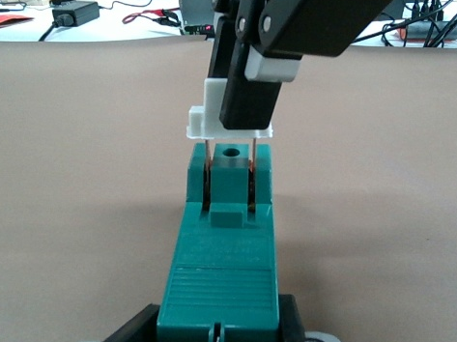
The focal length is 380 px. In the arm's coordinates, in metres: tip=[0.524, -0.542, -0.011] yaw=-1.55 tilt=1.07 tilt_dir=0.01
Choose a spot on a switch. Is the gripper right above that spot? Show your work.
Switch: pixel (220, 278)
Going straight down, the gripper lands at: (219, 316)
Gap right in the picture ≈ 0.002 m
Gap up in the picture ≈ -0.007 m (measured parallel to the ground, though from here the point appears above the landing spot)
Picture right, in the arm's axes = (cos(yaw), sin(yaw)) = (cos(-1.55), sin(-1.55)) = (0.021, -1.000)
Picture up, in the arm's axes = (-sin(yaw), cos(yaw)) = (1.000, 0.021)
Move = gap right × picture right + gap up × picture up = 0.002 × (0.021, -1.000) + (-0.007) × (1.000, 0.021) = (-0.007, -0.002) m
Goal = tip + move = (0.524, -0.542) + (-0.007, -0.002) = (0.517, -0.544) m
Distance to move = √((-0.007)² + (-0.002)²) = 0.007 m
Lined up (within 0.02 m)? 0.007 < 0.02, so yes
